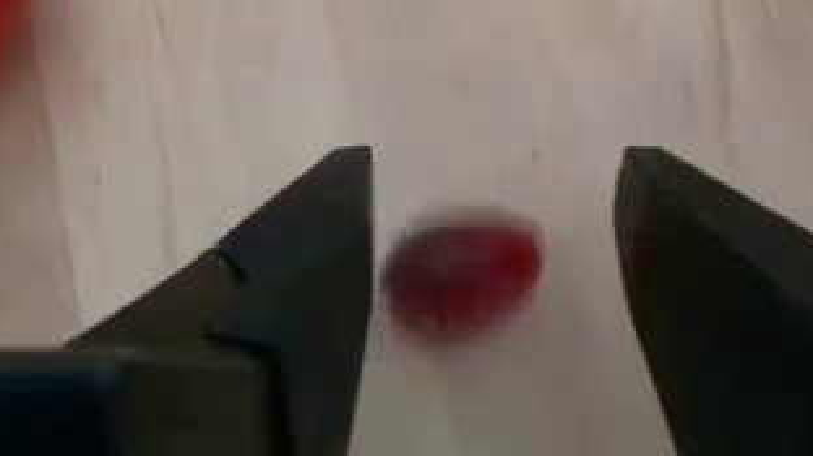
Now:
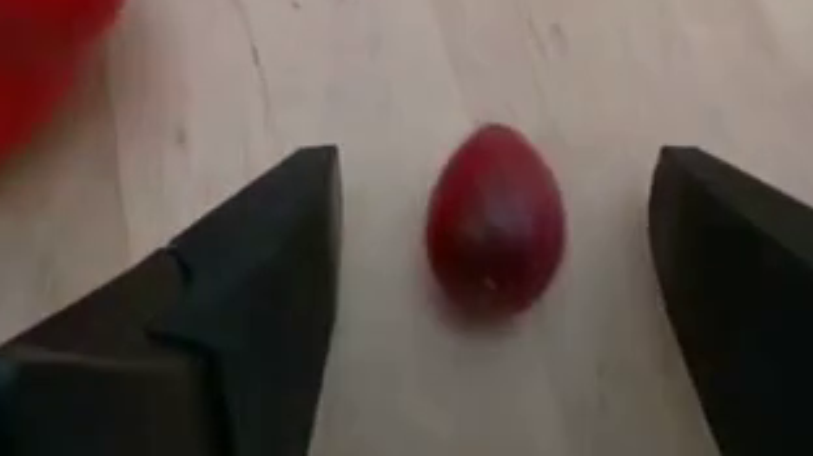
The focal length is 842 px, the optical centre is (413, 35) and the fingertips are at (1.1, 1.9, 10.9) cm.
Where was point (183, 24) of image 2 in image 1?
out of view
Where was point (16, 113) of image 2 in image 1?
out of view
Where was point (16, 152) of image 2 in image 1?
out of view
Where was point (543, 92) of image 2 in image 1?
[404, 41]
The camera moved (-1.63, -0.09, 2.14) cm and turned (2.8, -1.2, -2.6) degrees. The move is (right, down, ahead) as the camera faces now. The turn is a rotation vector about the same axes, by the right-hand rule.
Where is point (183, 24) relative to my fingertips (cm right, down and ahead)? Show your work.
Same point in image 1: out of view, so can't triangulate
Depth ≈ 11.7 cm
Right of the camera = (x - centre x) · depth / focal length = (183 - 413) · 11.7 / 842 = -3.2 cm
Down from the camera = (y - centre y) · depth / focal length = (24 - 35) · 11.7 / 842 = -0.2 cm
Offset = (right, down, depth) - fingertips = (-3.2, -0.2, 11.7) - (1.1, 1.9, 10.9) = (-4.3, -2.1, 0.8) cm
Between the fingers? maybe
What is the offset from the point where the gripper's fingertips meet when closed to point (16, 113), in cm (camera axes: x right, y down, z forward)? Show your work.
Same point in image 1: out of view, so can't triangulate
Depth ≈ 9.7 cm
Right of the camera = (x - centre x) · depth / focal length = (16 - 413) · 9.7 / 842 = -4.6 cm
Down from the camera = (y - centre y) · depth / focal length = (113 - 35) · 9.7 / 842 = 0.9 cm
Offset = (right, down, depth) - fingertips = (-4.6, 0.9, 9.7) - (1.1, 1.9, 10.9) = (-5.7, -1.0, -1.2) cm
Between the fingers? no
